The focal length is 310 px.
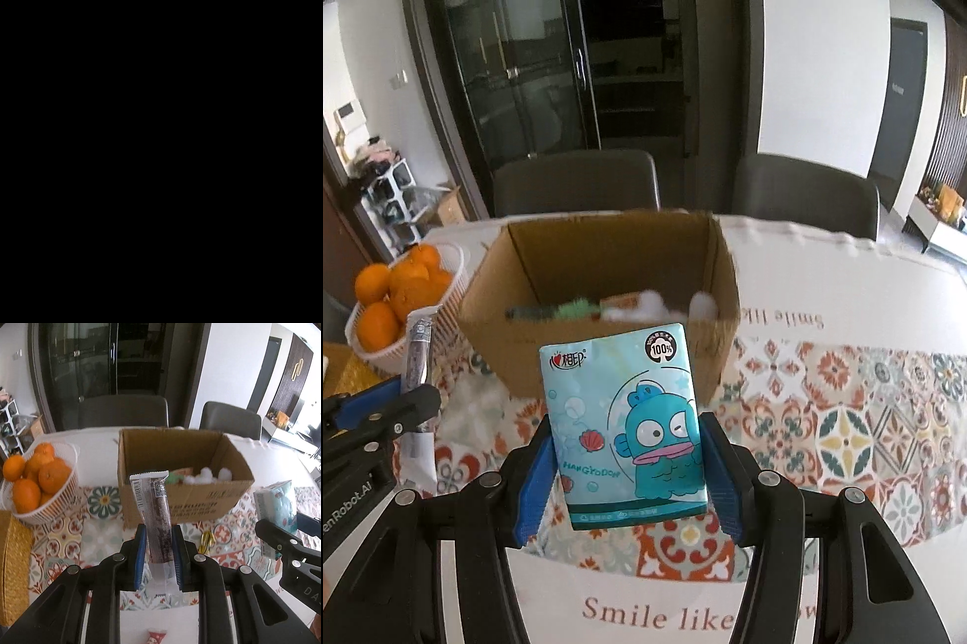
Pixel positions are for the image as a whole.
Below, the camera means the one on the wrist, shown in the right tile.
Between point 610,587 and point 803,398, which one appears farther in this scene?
point 803,398

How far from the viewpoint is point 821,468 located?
10.64 inches

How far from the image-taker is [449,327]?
0.39 m

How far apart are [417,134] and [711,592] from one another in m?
2.06

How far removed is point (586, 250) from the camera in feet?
1.13

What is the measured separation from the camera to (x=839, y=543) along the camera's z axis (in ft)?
0.16

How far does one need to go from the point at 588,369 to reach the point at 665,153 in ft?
9.77

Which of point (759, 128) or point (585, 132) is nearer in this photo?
point (759, 128)

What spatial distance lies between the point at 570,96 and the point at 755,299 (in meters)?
1.33

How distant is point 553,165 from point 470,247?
0.25 meters

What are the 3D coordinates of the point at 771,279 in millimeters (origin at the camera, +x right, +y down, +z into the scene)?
(202, -68, 454)

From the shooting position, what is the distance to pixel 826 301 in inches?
16.63

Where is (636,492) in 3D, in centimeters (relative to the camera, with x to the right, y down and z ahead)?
(-0.2, 5.7, 9.1)

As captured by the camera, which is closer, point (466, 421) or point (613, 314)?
point (613, 314)

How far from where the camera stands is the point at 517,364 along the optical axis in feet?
0.90

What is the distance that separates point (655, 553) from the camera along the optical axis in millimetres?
230

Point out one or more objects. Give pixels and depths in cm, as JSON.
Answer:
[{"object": "pale blue tissue pack", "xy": [623, 425], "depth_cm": 9.5}, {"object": "worktop", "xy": [846, 421], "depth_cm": 30.1}]

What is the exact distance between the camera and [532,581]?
0.675 feet
